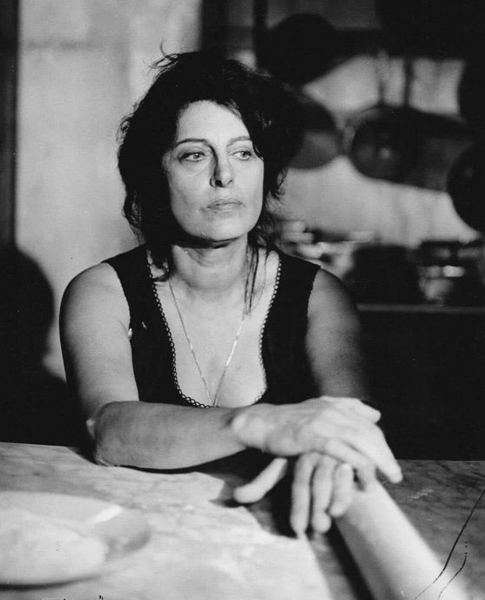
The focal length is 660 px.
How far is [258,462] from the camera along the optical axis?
0.92 meters

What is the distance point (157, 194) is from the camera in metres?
1.33

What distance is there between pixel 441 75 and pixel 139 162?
2621 millimetres

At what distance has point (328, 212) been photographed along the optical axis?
3.54m

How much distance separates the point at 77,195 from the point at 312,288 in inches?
27.6

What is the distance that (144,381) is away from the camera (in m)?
1.22

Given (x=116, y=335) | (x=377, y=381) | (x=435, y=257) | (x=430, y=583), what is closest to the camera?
(x=430, y=583)

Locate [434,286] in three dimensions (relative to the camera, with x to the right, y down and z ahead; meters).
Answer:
(0.74, -0.05, 2.57)

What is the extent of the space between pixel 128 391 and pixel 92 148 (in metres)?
0.82

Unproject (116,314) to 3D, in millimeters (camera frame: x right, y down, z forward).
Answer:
(-229, 27, 1203)

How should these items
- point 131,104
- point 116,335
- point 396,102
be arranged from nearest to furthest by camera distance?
point 116,335 → point 131,104 → point 396,102

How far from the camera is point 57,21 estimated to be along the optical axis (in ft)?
4.81

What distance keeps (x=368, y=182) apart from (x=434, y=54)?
725 mm

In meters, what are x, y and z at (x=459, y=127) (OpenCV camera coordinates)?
(1.14, -0.91, 3.49)

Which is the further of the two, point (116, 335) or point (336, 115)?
point (336, 115)

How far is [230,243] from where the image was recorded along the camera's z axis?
1302 millimetres

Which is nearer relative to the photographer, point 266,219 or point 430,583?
point 430,583

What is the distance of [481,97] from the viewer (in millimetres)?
3093

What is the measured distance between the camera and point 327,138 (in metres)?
3.50

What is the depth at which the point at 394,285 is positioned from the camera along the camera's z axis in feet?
9.11

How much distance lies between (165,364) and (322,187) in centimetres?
247

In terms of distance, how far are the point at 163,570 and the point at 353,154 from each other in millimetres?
2909
